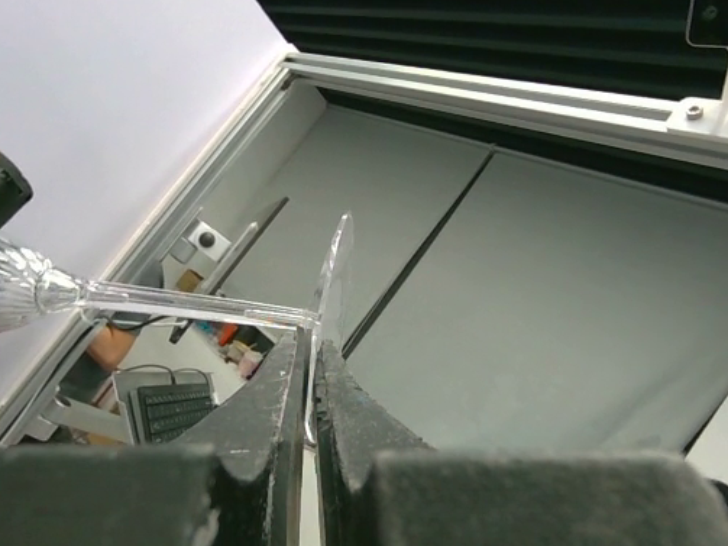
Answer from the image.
> Which is more close to camera, the point at (678, 106) or the point at (317, 341)?
the point at (317, 341)
> What's the 3D distance the point at (638, 359) to the point at (432, 35)?
1.72 metres
> Taking depth into account, what's the distance between the point at (330, 115) and the point at (317, 341)?
4.28 metres
> Estimate the distance between the camera and the point at (505, 255).
2.94 metres
> How far away does the point at (638, 359) sit from the point where this was shot?
2.40 metres
> The point at (330, 115) farther than the point at (432, 35) by?
1.50 metres
> please estimate depth for the point at (711, 328)
2.33 metres
